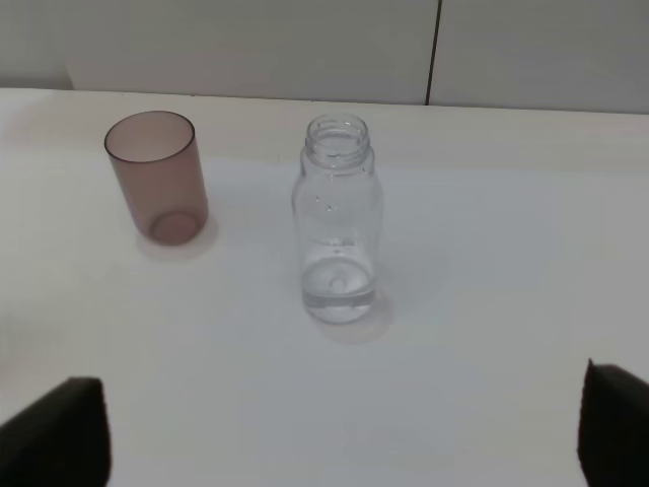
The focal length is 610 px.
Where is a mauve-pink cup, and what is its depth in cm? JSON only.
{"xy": [157, 178], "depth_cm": 47.4}
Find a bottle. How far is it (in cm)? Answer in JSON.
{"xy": [339, 217], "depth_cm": 40.5}
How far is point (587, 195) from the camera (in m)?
0.57
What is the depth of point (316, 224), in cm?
41.3
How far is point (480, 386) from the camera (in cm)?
42.9
